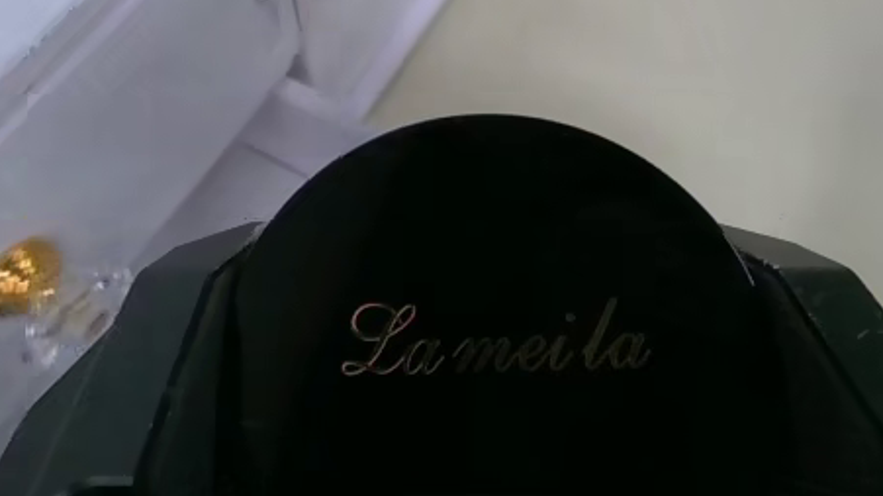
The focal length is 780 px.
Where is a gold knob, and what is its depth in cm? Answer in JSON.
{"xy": [22, 281], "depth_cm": 11.7}
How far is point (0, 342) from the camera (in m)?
0.118
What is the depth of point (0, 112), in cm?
10.3
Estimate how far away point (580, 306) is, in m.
0.070
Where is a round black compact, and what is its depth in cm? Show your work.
Position in the image: (510, 369)
Edge pixels: (241, 400), (777, 375)
Span in the image = √((777 - 241)² + (400 - 375)²) = 537 px
True span ≈ 4.8 cm
Depth = focal length × true span / span in the image = 780 × 4.8 / 537 = 7.0 cm
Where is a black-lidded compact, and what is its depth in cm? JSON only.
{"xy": [492, 404], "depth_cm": 6.9}
